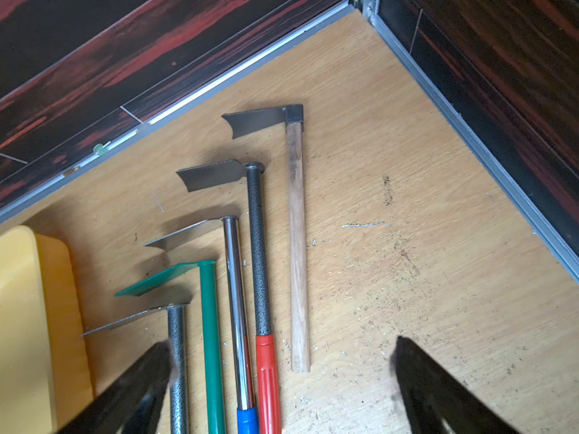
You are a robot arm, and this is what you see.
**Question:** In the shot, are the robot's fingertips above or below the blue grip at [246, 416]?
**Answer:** In the shot, the robot's fingertips are above the blue grip at [246, 416].

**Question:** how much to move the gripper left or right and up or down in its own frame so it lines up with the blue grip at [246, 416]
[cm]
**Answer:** You'd move 3.9 centimeters to the left and 25.8 centimeters down.

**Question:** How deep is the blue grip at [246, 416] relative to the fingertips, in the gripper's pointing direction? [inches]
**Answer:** 4.1 inches or so.

